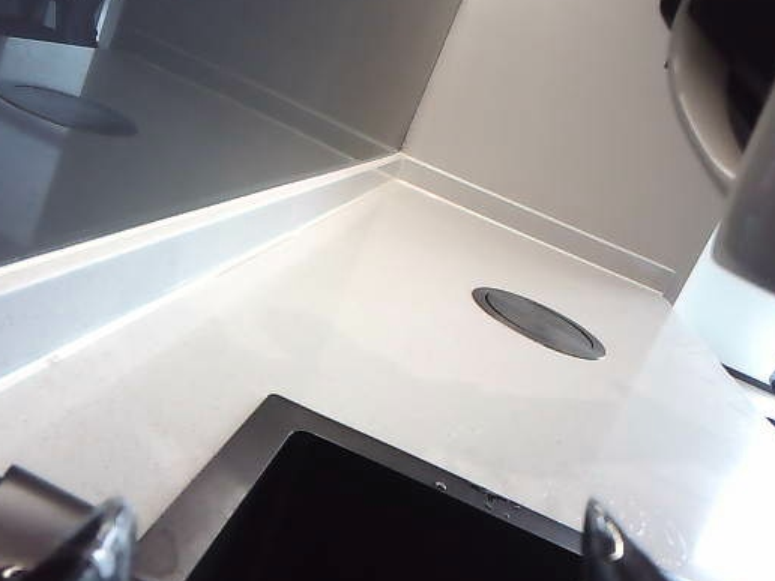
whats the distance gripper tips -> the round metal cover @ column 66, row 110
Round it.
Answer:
Distance from the claw tips to the round metal cover @ column 66, row 110 is estimated at 12 in.
